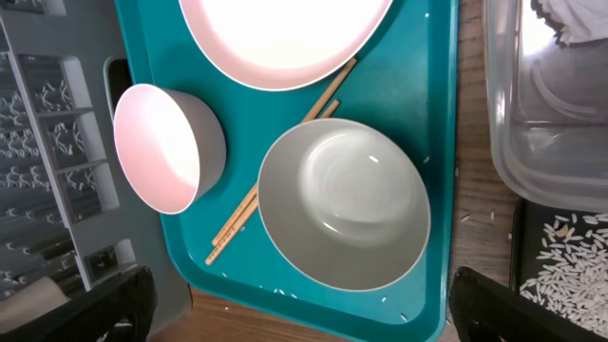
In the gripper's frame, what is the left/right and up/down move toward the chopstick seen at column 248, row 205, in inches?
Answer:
left 2.1 and down 3.4
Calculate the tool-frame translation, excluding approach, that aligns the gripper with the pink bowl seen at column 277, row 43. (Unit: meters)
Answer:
left 0.019 and up 0.061
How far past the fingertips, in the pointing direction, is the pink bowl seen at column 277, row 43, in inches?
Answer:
7.3
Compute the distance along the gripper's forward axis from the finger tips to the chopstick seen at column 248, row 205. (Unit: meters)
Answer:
0.186
